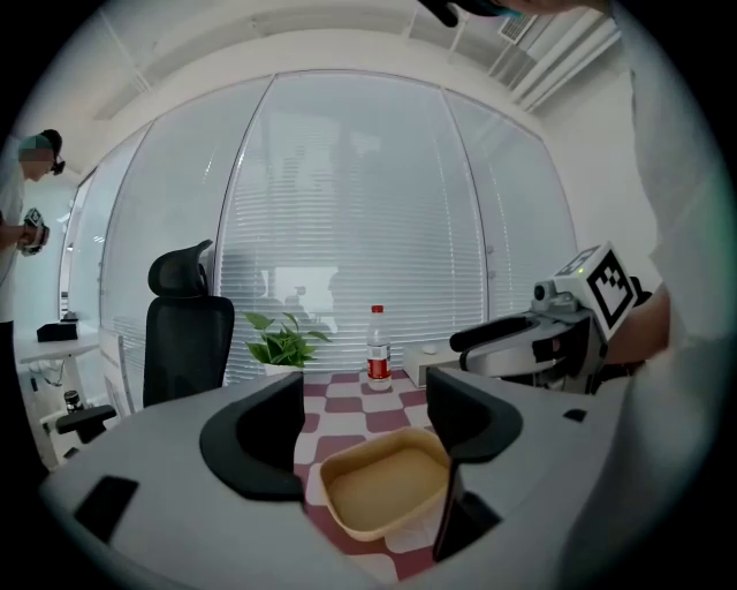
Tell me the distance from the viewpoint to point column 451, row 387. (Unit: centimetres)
6.5 centimetres

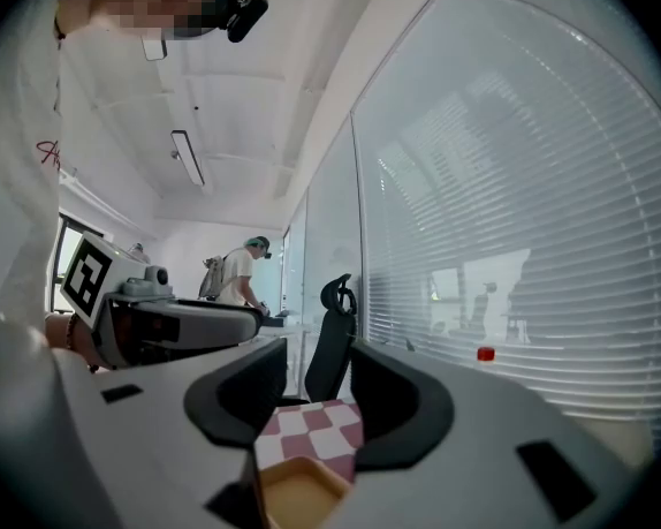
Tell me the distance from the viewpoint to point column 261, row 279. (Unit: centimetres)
345.9 centimetres

